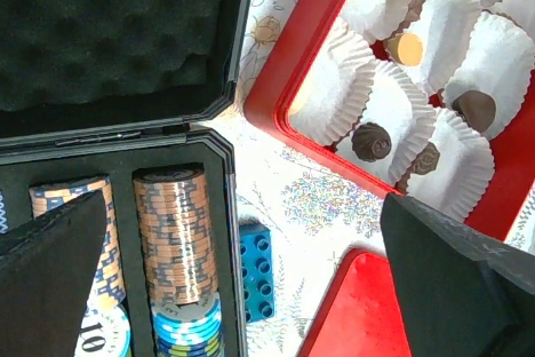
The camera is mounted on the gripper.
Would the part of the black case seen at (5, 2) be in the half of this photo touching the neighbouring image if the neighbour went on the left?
yes
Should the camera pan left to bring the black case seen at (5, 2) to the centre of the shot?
yes
